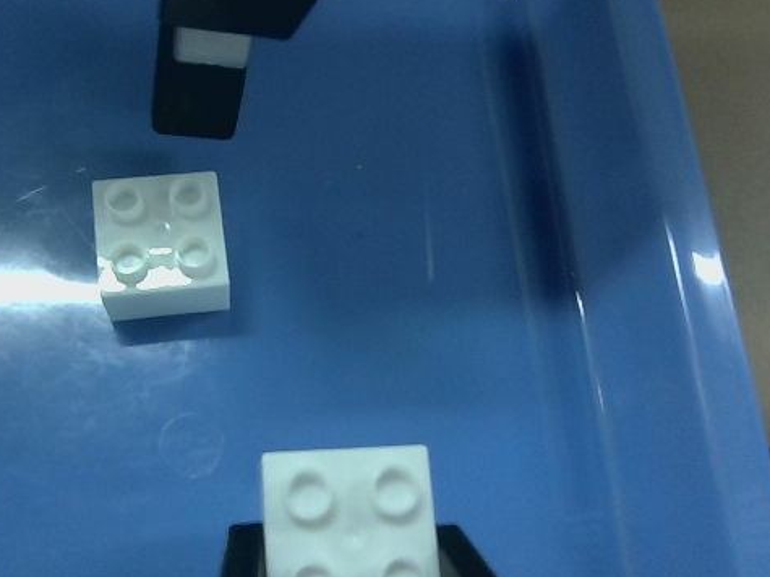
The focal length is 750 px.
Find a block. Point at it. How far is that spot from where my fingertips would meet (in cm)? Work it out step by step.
Where the fingertips would meet: pixel (347, 571), depth ≈ 16.0 cm
Block: pixel (347, 511), depth ≈ 13.8 cm
Forward = object depth - fingertip depth = 13.8 - 16.0 = -2.2 cm
Right of the fingertips ≈ -0.2 cm
Down from the fingertips ≈ -1.9 cm
Total distance = √(forward² + right² + down²) = √((-2.2)² + (-0.2)² + (-1.9)²) = 2.9 cm
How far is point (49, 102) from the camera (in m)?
0.222
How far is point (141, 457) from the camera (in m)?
0.188
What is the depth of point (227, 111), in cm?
19.0
